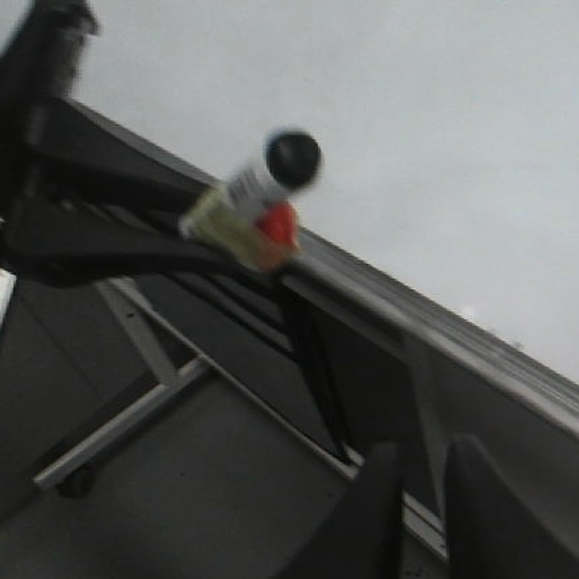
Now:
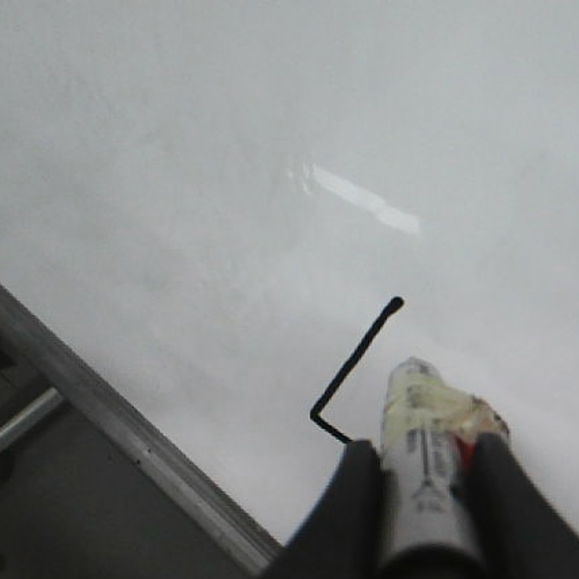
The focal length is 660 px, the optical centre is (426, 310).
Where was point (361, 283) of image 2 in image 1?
[442, 43]
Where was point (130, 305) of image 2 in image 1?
[260, 117]
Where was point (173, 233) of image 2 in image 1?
[297, 52]
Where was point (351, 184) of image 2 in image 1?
out of view
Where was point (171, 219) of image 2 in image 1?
[295, 43]
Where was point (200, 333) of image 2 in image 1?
[316, 120]
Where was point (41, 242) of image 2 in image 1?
[190, 94]
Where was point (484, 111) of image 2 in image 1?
out of view
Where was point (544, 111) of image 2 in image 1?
out of view
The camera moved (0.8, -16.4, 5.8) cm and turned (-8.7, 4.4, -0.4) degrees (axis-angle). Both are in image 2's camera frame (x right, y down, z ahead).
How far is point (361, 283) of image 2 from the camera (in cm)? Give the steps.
Match in image 1: (442, 43)
Lens distortion: small
Corrected for the turn = (442, 43) rotated by (8.7, -4.4, 0.4) degrees = (393, -83)
Parallax in y = -83 - 283 = -366 px
Pixels from centre = -83 - 310 = -393 px
Depth = (focal length · move down - pixels from centre · move ahead) / parallax = (660 · (-16.4) - (-393) · 5.8) / (-366) = (-10824 - (-2279.4)) / (-366) = -8544.6 / (-366) = 23.3 cm
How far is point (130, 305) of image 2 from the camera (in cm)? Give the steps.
Match in image 1: (260, 117)
Lens distortion: small
Corrected for the turn = (260, 117) rotated by (8.7, -4.4, 0.4) degrees = (195, -5)
Parallax in y = -5 - 305 = -310 px
Pixels from centre = -5 - 310 = -315 px
Depth = (focal length · move down - pixels from centre · move ahead) / parallax = (660 · (-16.4) - (-315) · 5.8) / (-310) = (-10824 - (-1827)) / (-310) = -8997 / (-310) = 29.0 cm
